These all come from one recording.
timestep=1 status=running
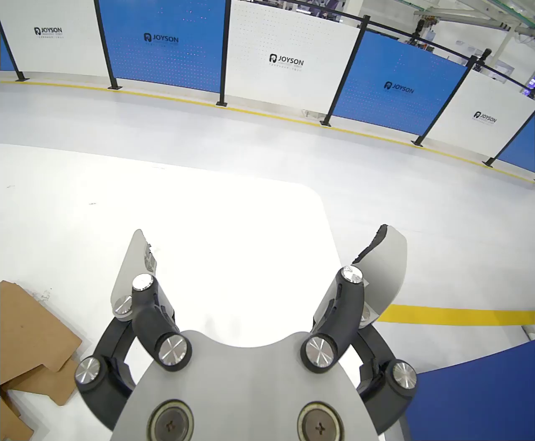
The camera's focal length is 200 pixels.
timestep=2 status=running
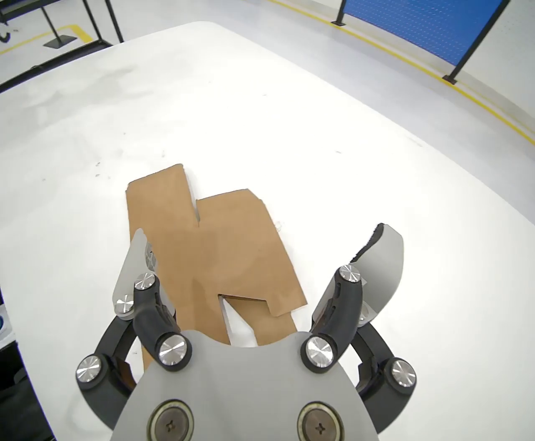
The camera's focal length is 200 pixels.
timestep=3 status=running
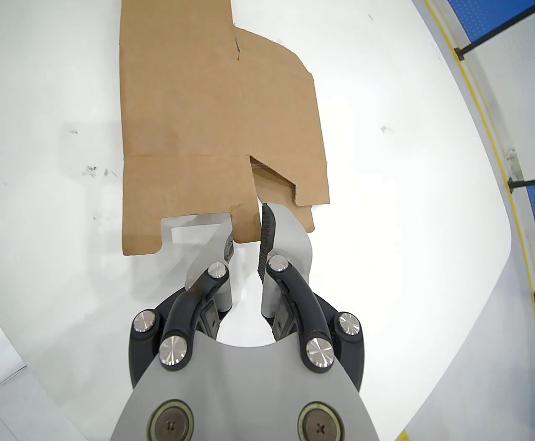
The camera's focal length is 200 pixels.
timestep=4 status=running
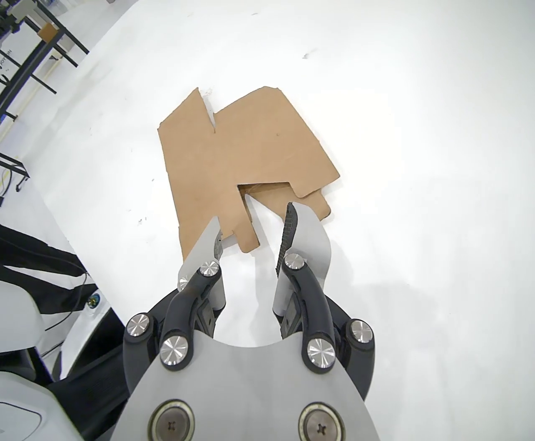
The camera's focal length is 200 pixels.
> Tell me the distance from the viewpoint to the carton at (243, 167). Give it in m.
0.19 m
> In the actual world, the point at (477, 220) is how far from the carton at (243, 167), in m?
0.18 m
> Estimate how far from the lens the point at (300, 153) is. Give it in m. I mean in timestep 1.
2.03 m
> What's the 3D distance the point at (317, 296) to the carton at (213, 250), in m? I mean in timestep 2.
0.12 m
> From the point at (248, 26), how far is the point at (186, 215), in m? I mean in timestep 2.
2.48 m
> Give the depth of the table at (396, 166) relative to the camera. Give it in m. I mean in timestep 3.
0.23 m
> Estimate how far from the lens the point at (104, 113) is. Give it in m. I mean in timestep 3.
0.14 m
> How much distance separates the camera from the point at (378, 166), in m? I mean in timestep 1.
2.15 m
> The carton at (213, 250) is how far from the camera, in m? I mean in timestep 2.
0.23 m
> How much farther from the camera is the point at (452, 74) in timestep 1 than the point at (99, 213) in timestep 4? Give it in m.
1.79 m
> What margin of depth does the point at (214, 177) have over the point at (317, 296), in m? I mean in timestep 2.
0.07 m
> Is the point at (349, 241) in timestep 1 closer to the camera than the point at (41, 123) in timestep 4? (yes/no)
No
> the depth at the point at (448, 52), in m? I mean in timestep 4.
0.17 m
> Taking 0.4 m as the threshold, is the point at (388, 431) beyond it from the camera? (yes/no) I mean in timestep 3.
No
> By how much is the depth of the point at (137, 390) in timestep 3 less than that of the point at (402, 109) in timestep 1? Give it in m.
2.34 m
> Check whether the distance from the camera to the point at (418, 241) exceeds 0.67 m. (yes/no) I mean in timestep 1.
Yes
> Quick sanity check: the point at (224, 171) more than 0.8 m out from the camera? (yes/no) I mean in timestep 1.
Yes
